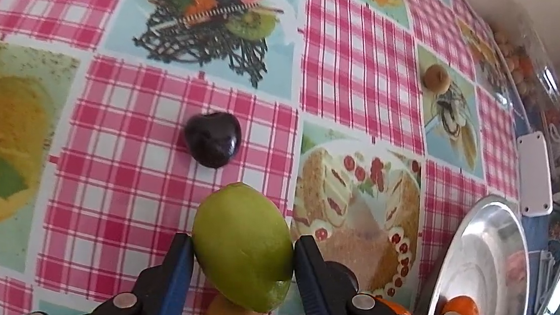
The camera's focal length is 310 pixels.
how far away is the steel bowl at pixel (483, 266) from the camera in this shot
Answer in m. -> 0.231
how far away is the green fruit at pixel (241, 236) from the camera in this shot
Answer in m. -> 0.107
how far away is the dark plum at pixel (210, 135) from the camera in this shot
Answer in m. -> 0.141
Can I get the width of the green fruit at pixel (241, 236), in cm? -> 3.7
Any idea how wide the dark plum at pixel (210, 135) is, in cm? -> 2.6
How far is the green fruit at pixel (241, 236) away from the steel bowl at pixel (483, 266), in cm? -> 28.9
